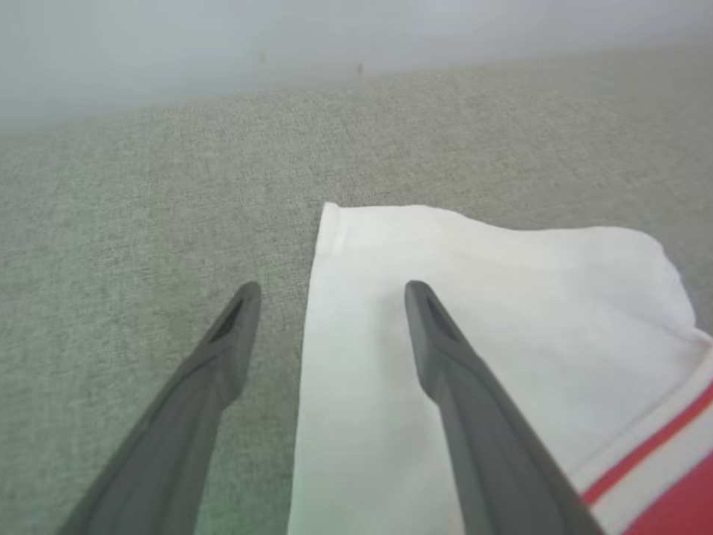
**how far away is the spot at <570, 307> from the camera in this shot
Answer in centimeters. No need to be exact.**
14 centimeters.

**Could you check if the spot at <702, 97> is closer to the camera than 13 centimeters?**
No.

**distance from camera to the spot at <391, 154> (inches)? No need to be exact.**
7 inches.

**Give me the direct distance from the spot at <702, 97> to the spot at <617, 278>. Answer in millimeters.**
191 millimeters.

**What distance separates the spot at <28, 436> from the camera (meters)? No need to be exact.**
0.09 meters.

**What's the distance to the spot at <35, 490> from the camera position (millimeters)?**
83 millimeters.

